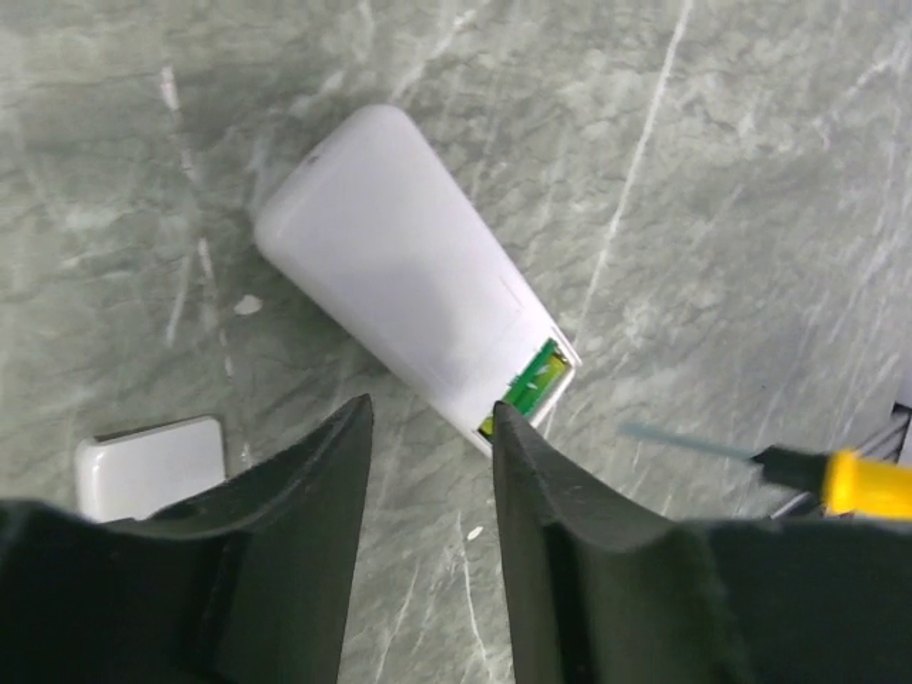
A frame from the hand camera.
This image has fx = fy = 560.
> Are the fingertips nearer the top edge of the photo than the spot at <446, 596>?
yes
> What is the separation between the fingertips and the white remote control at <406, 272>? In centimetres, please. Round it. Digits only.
4
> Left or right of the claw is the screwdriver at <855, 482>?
right
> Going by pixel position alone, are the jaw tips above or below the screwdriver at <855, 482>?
above
